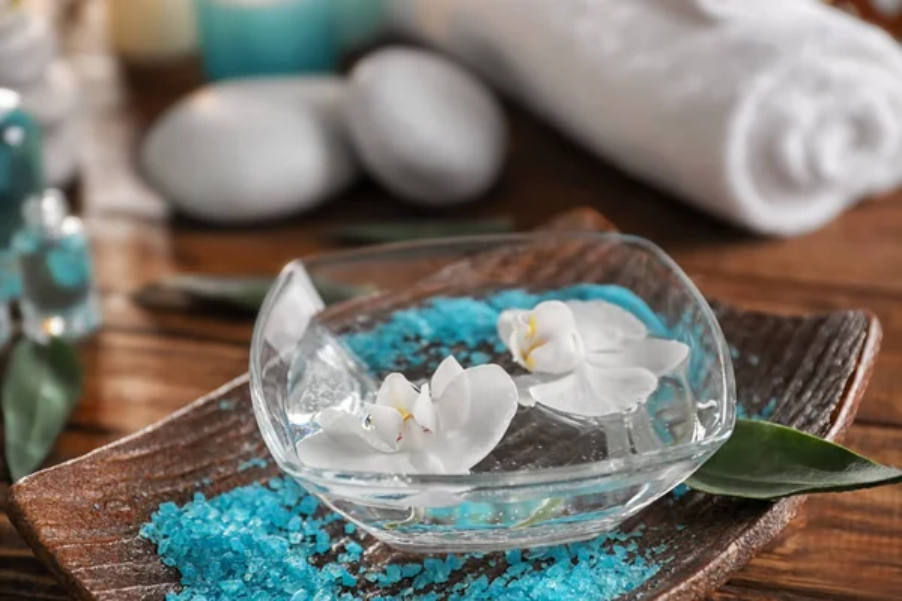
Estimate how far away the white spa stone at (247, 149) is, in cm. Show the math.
Edge pixels: (140, 152), (353, 153)
Actual size ≈ 7.3 cm
Size in pixels = √((353 − 140)² + (153 − 152)²) = 213 px
Focal length ≈ 2210 px
Depth = focal length × actual size / size in pixels = 2210 × 7.3 / 213 = 75.7 cm
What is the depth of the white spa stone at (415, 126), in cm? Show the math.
Edge pixels: (346, 125), (507, 125)
Actual size ≈ 5.5 cm
Size in pixels = 507 − 346 = 161 px
Depth = focal length × actual size / size in pixels = 2210 × 5.5 / 161 = 75.5 cm
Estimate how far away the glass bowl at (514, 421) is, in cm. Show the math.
Edge pixels: (251, 406), (734, 379)
Actual size ≈ 12.7 cm
Size in pixels = √((734 − 251)² + (406 − 379)²) = 484 px
Depth = focal length × actual size / size in pixels = 2210 × 12.7 / 484 = 58.0 cm
